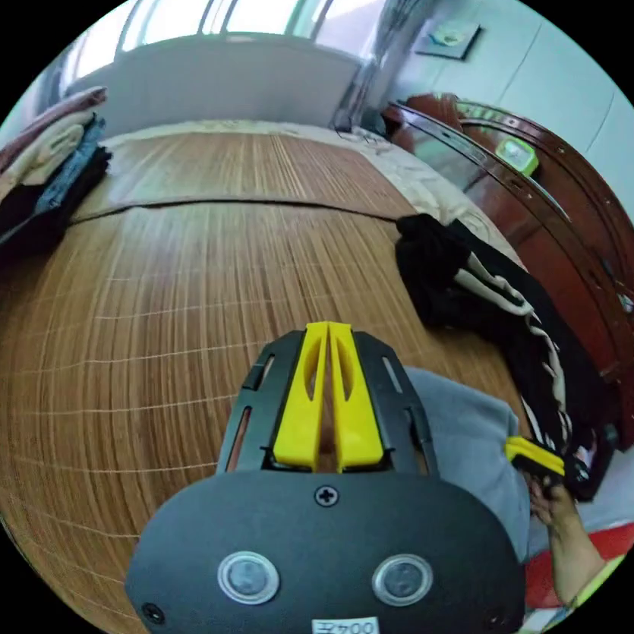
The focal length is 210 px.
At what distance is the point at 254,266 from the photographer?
0.298 metres

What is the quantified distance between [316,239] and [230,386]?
279mm

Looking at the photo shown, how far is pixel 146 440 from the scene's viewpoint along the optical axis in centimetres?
14.7

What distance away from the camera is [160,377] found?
185mm

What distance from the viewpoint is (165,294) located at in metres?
0.237

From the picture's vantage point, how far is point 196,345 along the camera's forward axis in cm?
21.6

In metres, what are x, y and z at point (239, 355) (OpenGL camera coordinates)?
(-0.085, -0.041, -0.224)

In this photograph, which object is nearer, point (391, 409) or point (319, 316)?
point (391, 409)

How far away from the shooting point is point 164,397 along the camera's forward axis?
176mm

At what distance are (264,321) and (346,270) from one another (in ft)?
0.536

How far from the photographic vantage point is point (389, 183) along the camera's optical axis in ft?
2.244

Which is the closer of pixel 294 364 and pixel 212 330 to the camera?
pixel 294 364

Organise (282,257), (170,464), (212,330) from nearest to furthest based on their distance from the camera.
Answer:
(170,464), (212,330), (282,257)

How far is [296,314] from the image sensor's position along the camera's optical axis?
0.893ft

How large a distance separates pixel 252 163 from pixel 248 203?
23.6 cm

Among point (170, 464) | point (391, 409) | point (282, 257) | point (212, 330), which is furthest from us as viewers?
point (282, 257)

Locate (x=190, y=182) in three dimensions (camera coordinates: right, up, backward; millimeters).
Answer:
(-287, 308, -387)

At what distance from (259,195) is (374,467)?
48.4 centimetres

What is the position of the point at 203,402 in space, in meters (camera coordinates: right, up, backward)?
(-0.115, -0.083, -0.187)

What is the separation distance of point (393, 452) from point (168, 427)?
0.683ft

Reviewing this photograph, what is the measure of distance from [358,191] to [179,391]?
616 mm

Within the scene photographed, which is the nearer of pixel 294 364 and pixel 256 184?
pixel 294 364

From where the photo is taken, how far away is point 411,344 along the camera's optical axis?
0.975 feet
